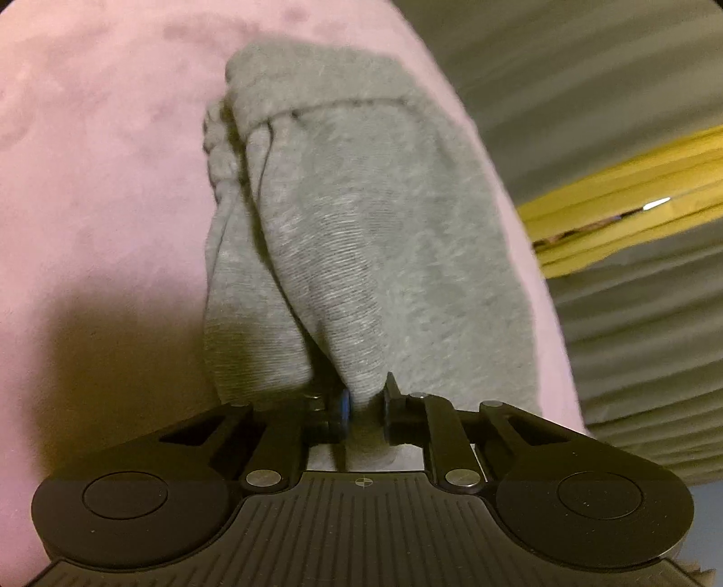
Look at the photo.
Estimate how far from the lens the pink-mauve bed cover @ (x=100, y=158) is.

approximately 4.0 in

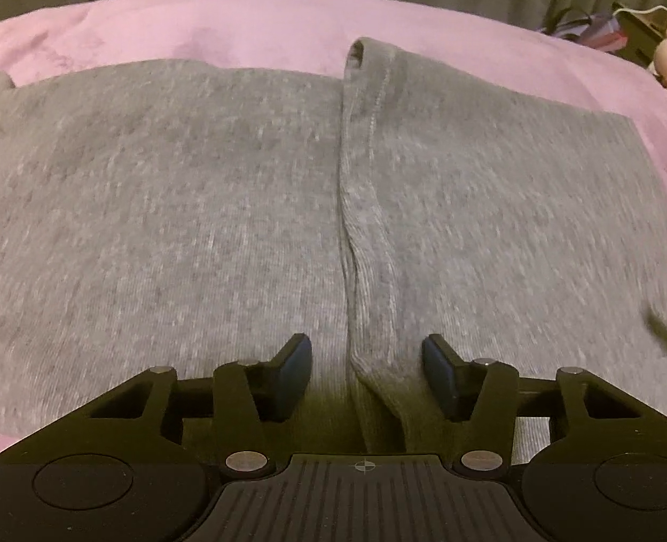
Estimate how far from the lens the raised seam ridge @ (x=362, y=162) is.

approximately 7.2 in

